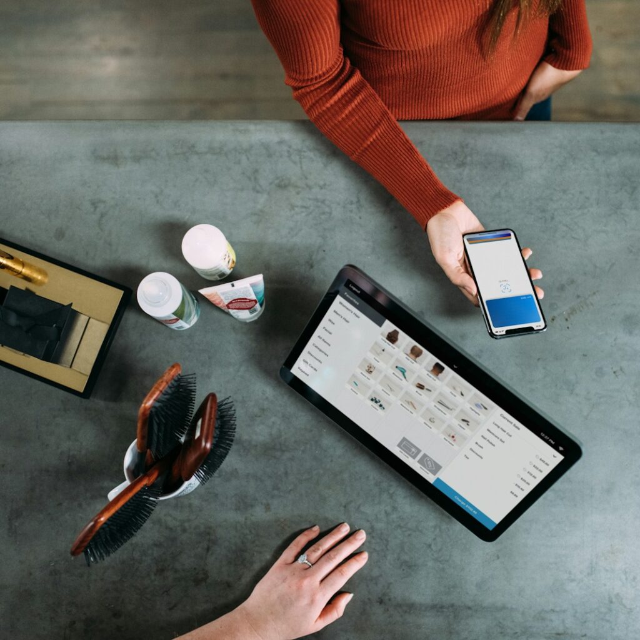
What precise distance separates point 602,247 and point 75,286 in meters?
0.85

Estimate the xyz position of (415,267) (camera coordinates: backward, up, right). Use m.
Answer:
(-0.83, 0.08, 0.15)

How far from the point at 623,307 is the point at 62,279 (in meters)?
0.89

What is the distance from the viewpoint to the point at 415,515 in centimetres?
79

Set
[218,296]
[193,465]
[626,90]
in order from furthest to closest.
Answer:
[626,90]
[218,296]
[193,465]

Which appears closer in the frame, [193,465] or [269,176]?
[193,465]

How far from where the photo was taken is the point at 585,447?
78cm

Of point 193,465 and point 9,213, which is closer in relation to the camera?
point 193,465

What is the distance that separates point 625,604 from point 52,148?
1.15m

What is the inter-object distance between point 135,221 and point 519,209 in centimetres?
63

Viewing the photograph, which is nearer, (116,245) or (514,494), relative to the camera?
(514,494)

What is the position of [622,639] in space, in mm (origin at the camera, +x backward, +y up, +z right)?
(-753, -467, 442)

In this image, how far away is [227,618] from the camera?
0.75 m

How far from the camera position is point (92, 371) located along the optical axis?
0.80m

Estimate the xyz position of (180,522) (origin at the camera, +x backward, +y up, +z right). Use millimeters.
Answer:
(-790, -311, -213)

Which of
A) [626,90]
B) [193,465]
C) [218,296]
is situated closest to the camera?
[193,465]

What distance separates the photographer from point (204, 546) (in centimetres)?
79

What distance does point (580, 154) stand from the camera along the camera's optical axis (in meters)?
0.84

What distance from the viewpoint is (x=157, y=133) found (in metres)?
0.87

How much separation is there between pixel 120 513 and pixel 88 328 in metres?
0.33

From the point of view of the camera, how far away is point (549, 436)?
2.11ft

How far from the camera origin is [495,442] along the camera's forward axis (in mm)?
680

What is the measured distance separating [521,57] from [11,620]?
48.6 inches
